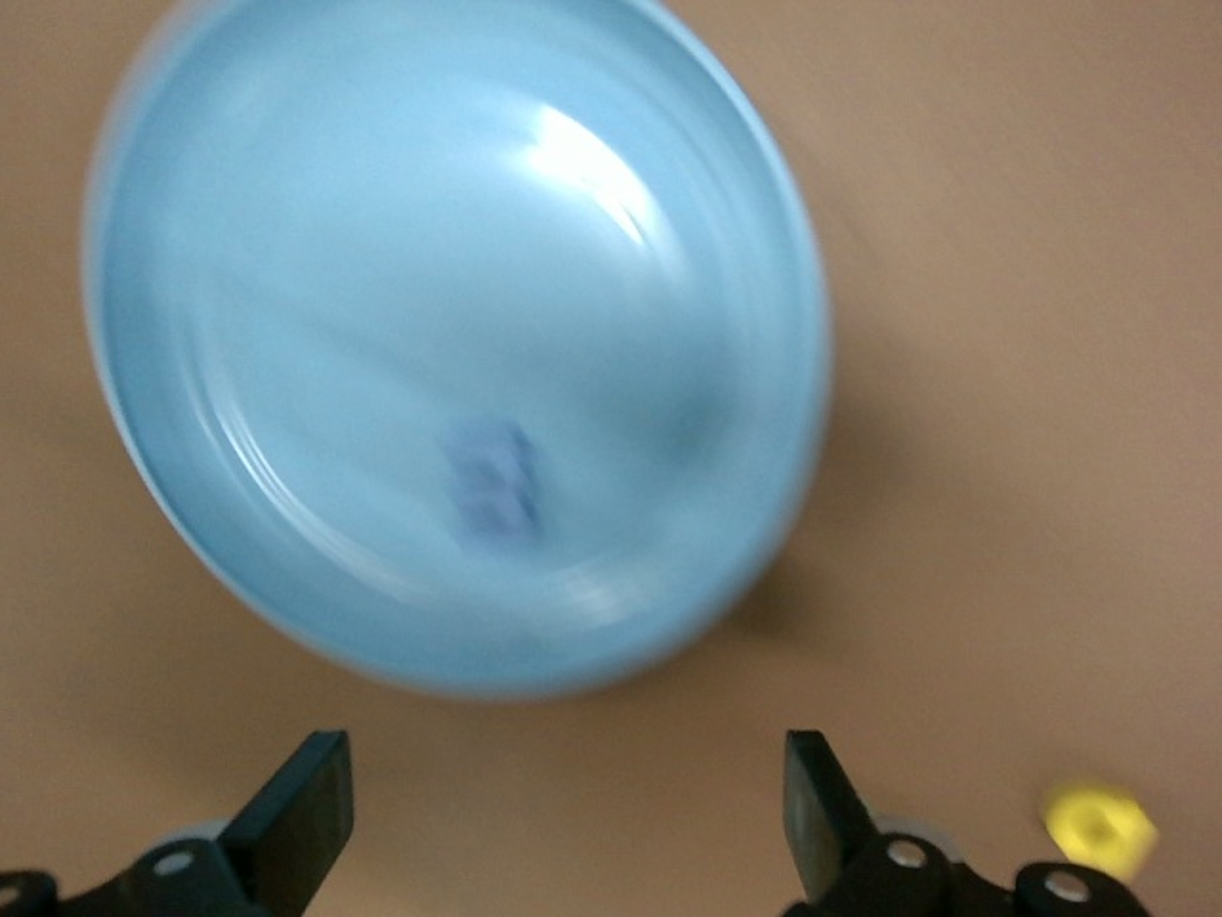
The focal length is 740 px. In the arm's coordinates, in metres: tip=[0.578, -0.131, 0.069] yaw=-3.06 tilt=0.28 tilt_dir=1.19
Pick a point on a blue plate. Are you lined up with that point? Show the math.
Blue plate: pixel (289, 230)
Where the gripper would land: (607, 608)
Gap right in the image ≈ -0.088 m
Gap up in the image ≈ 0.109 m
Image right, in the arm's axes = (cos(yaw), sin(yaw)) = (cos(-3.06), sin(-3.06)) = (-0.997, -0.082)
Image up, in the arm's axes = (-sin(yaw), cos(yaw)) = (0.082, -0.997)
Move = gap right * image right + gap up * image up = -0.088 * (-0.997, -0.082) + 0.109 * (0.082, -0.997) = (0.097, -0.101) m
Target = tip + move = (0.578, -0.131) + (0.097, -0.101) = (0.675, -0.232) m
Distance to move = sqrt(0.097^2 + (-0.101)^2) = 0.140 m
Lined up (within 0.02 m)? 0.140 >= 0.02, so no
